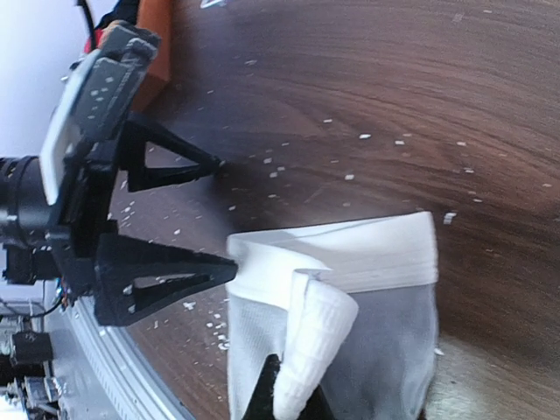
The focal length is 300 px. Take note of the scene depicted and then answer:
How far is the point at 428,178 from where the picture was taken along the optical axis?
0.467ft

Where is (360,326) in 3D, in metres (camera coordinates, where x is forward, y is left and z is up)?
(0.147, -0.041, -0.064)

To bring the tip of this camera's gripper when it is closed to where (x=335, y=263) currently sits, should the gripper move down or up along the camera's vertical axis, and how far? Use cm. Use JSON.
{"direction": "up", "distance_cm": 2.4}

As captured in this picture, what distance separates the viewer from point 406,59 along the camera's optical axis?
15.4 centimetres

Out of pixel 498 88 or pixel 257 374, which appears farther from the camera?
pixel 257 374

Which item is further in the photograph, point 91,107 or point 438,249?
point 438,249

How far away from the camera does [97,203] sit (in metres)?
0.16

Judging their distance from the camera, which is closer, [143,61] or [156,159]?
[143,61]

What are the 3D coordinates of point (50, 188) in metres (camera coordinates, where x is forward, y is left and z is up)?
(0.120, 0.119, 0.010)

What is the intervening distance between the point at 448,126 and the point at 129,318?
0.20 m

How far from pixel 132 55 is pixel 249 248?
0.452ft

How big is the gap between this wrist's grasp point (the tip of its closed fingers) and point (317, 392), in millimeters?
25

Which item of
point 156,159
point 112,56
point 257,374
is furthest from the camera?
point 156,159

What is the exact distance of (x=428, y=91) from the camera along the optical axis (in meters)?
0.14

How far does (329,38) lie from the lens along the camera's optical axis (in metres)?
0.19

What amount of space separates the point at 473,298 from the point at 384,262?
0.167 feet

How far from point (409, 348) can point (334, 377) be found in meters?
0.05

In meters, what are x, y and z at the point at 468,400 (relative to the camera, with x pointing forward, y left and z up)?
(0.112, -0.096, -0.100)

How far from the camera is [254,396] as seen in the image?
67 mm

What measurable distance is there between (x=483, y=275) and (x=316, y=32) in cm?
19.4

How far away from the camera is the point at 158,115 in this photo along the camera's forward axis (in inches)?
12.06

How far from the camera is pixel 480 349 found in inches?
4.50

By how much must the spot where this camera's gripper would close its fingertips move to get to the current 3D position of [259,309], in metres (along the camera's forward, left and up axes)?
(0.096, 0.018, -0.012)

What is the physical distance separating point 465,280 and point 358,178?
8.1cm

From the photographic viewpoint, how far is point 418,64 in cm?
14.9

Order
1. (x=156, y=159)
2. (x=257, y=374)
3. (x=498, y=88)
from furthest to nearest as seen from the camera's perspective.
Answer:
(x=156, y=159), (x=257, y=374), (x=498, y=88)

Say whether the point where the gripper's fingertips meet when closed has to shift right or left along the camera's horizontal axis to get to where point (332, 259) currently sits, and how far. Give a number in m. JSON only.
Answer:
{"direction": "right", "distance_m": 0.025}
